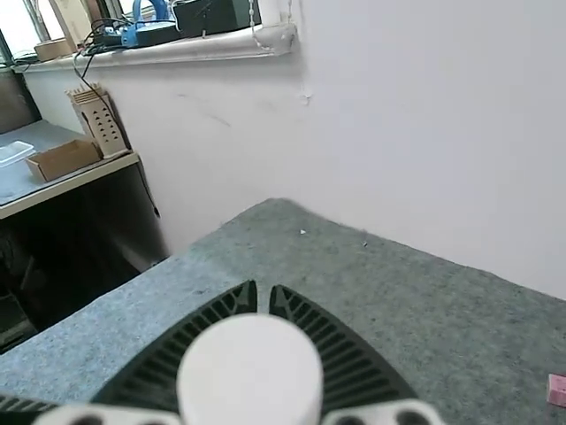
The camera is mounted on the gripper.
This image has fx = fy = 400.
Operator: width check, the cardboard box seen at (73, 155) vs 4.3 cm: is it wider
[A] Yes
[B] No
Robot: [A] Yes
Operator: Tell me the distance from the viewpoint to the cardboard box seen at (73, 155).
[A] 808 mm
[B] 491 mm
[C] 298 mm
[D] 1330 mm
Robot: [D] 1330 mm
